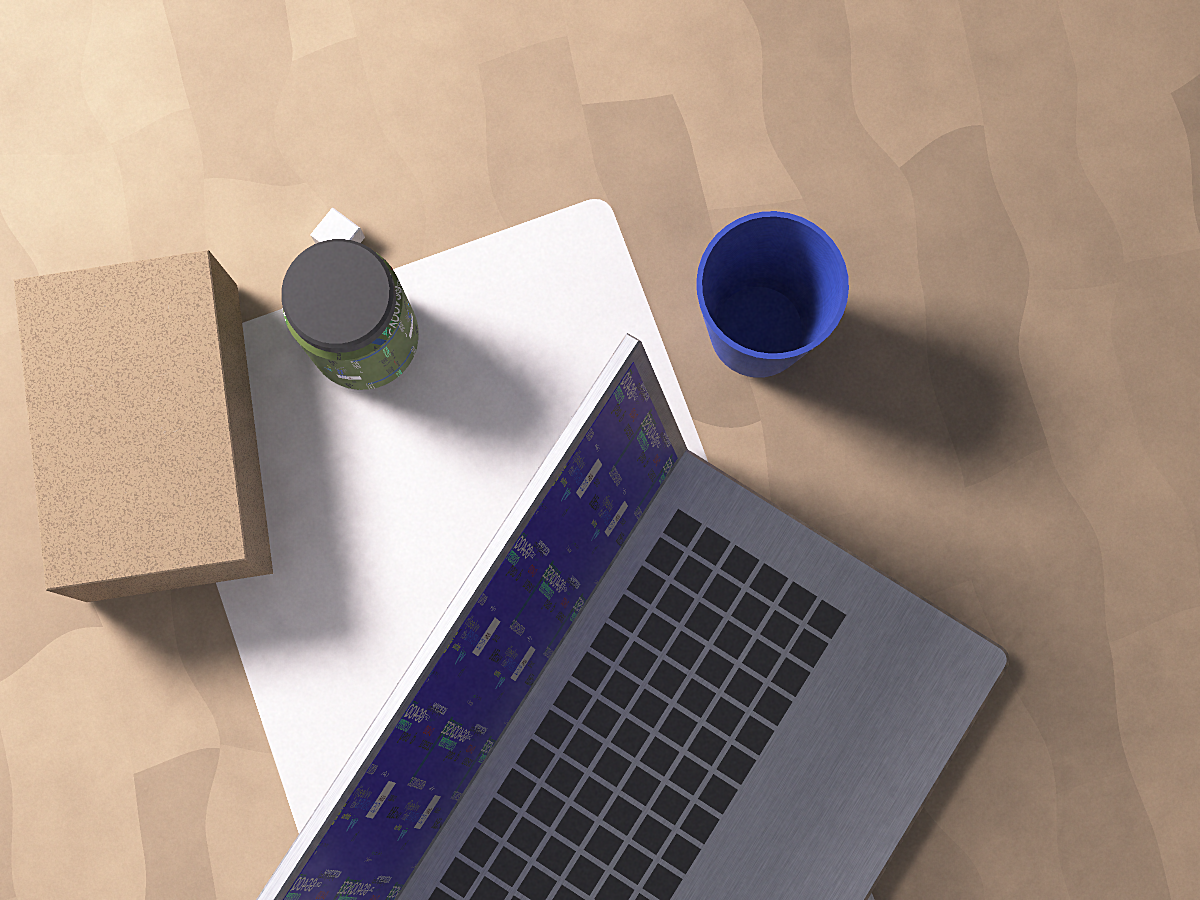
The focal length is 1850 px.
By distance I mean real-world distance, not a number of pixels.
[request] how far is it the point at (1108, 635) to the point at (178, 286)
[reply] 0.551m
[request] So how far away from us is the cup located at (770, 291) in this picture?
[reply] 1.074m
[request] Estimate, in the real 3D scene, the distance from the laptop located at (650, 697) to the box located at (141, 428).
[reply] 0.313m
